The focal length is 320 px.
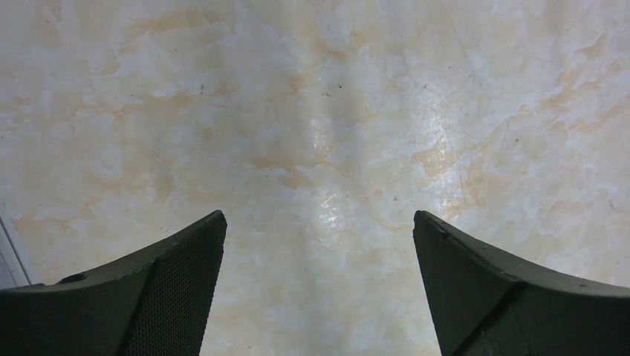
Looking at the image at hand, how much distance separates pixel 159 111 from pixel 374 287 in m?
0.221

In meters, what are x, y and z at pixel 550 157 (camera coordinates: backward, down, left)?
(-0.266, -0.017, -0.192)

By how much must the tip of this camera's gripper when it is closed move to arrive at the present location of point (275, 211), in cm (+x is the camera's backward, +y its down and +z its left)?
(-10.4, 0.7, 3.5)

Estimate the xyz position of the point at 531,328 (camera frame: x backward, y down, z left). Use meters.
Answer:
(-0.065, 0.031, -0.043)

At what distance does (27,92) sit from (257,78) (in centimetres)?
15.6

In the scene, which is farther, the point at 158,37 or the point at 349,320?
the point at 349,320

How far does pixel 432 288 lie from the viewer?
0.403 feet

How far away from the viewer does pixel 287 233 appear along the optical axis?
258 mm

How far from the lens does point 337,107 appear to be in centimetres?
24.0

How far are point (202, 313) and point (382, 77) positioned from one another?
19.5 centimetres

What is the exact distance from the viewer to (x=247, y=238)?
0.256 metres

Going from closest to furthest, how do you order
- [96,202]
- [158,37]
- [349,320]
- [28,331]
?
[28,331] < [158,37] < [96,202] < [349,320]

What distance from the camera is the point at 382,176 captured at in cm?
25.5

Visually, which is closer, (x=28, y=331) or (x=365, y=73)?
(x=28, y=331)

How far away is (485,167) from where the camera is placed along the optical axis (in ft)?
0.861

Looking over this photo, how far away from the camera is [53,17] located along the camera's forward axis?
20.8cm

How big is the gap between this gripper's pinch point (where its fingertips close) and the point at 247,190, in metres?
0.113

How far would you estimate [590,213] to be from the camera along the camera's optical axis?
28.2 cm

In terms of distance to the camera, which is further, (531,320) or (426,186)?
(426,186)

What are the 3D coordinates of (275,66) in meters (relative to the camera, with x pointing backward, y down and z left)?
(-0.229, -0.080, 0.032)

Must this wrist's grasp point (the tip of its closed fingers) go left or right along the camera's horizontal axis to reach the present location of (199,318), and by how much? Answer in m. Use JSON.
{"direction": "left", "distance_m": 0.044}

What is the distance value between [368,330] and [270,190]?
0.511ft

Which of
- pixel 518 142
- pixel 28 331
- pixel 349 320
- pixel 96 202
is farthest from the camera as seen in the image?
pixel 349 320

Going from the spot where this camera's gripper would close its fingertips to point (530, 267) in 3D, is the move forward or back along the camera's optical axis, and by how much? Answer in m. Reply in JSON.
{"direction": "back", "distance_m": 0.066}

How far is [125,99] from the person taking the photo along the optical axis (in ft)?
0.733

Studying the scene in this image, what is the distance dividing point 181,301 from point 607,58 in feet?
1.108

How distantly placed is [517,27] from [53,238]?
1.266 ft
